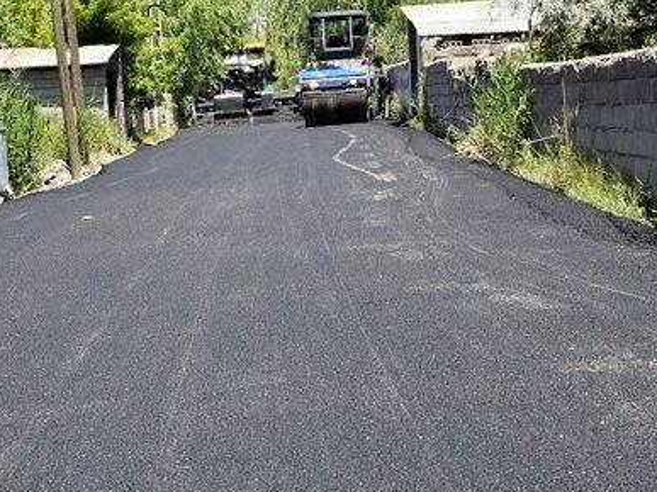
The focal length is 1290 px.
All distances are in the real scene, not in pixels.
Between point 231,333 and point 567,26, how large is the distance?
15399 mm

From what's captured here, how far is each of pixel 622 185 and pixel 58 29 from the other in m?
17.8

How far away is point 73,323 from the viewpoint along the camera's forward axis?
899cm

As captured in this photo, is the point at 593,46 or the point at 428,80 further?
the point at 428,80

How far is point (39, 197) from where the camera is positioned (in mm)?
21677

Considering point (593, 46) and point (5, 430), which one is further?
point (593, 46)

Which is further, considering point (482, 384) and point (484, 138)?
point (484, 138)

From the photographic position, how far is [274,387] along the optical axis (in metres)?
6.79

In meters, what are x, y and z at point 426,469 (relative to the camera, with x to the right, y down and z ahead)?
(0.40, 0.91, 5.29)

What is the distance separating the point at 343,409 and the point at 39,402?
1645 mm

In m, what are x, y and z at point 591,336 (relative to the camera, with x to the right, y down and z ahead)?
(1.54, 0.53, 7.67)

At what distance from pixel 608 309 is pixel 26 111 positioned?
65.8ft

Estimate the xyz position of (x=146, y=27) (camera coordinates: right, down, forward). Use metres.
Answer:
(-7.12, -8.55, 50.39)

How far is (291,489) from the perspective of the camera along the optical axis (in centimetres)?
513

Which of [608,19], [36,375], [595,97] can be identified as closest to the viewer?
[36,375]

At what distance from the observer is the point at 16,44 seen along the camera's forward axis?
55.4 m

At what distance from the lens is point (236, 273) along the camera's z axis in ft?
35.7

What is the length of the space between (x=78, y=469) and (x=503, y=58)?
719 inches

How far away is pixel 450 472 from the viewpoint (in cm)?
524

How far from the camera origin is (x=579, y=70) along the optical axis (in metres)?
17.0

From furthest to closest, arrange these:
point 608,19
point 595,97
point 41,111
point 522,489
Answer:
point 41,111, point 608,19, point 595,97, point 522,489

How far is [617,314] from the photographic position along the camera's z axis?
8.26m

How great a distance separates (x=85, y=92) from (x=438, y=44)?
1241 centimetres
